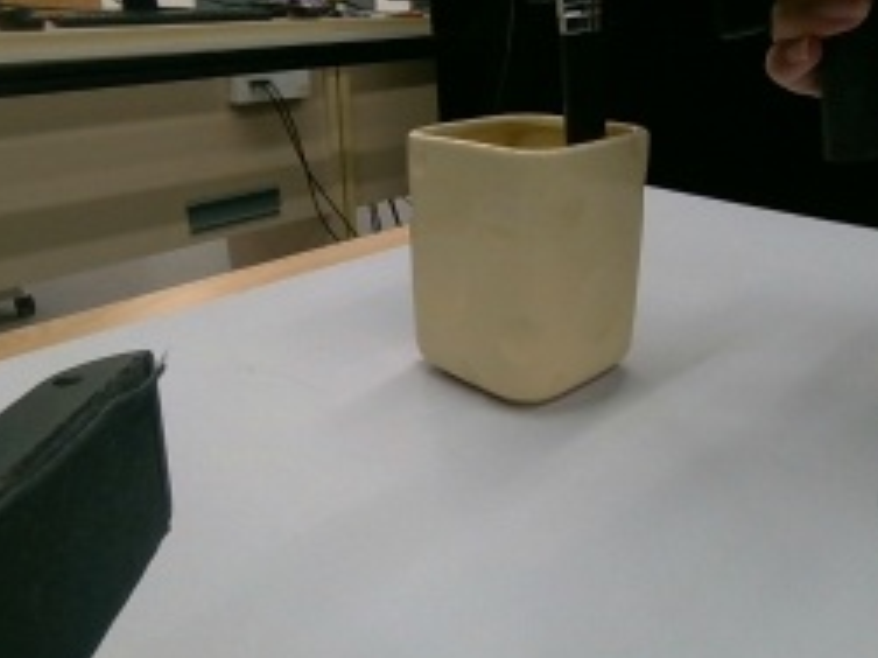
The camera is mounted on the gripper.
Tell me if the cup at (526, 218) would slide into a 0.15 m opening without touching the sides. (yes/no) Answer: yes
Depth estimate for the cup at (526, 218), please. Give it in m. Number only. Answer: 0.285
